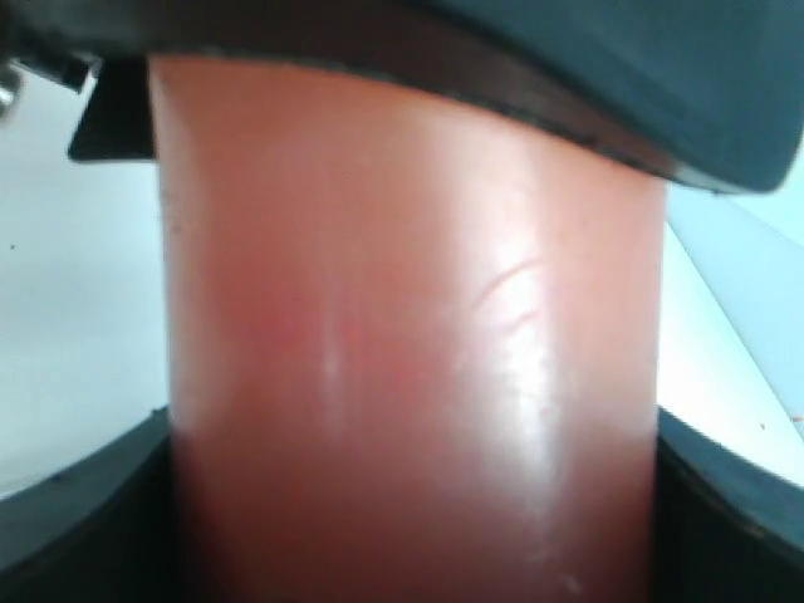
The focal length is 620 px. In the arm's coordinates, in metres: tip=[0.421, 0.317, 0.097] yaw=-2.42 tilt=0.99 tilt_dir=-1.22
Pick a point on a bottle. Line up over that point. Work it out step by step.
Bottle: pixel (415, 352)
Where the gripper would land: (409, 448)
Error right in the picture ≈ -0.030 m
Error up in the picture ≈ -0.005 m (measured parallel to the ground, though from here the point appears above the landing spot)
Picture right, in the arm's axes = (cos(yaw), sin(yaw)) = (cos(-2.42), sin(-2.42)) = (-0.751, -0.661)
Picture up, in the arm's axes = (-sin(yaw), cos(yaw)) = (0.661, -0.751)
Move = error right · picture right + error up · picture up = -0.030 · (-0.751, -0.661) + (-0.005) · (0.661, -0.751) = (0.019, 0.024) m
New position = tip + move = (0.421, 0.317) + (0.019, 0.024) = (0.440, 0.341) m
Length of the move = √(0.019² + 0.024²) = 0.031 m
Lined up before moving (within 0.02 m)? 0.031 ≥ 0.02, so no
